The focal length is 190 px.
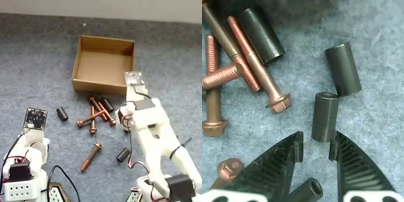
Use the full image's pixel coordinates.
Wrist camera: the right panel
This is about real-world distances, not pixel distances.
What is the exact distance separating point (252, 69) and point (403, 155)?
13.6cm

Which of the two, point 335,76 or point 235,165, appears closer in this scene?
point 335,76

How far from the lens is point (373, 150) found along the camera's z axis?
152mm

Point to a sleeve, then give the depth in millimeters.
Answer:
[325, 116], 133 millimeters

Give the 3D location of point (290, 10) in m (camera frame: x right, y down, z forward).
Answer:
(-0.009, -0.063, 0.134)

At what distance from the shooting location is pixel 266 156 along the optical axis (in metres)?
0.102

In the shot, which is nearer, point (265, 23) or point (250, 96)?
point (265, 23)

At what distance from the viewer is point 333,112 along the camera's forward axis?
13.3cm

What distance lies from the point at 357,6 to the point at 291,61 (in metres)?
0.060

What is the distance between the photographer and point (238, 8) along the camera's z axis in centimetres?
13.8

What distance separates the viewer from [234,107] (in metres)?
0.156

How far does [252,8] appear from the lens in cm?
12.4

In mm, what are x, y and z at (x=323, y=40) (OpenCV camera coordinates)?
(15, -43, 136)

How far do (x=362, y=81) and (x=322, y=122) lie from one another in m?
0.043

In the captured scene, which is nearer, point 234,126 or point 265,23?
point 265,23

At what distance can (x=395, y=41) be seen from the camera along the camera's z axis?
13.0cm

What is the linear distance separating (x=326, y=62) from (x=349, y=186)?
8.9cm

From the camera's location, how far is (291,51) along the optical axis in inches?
5.53
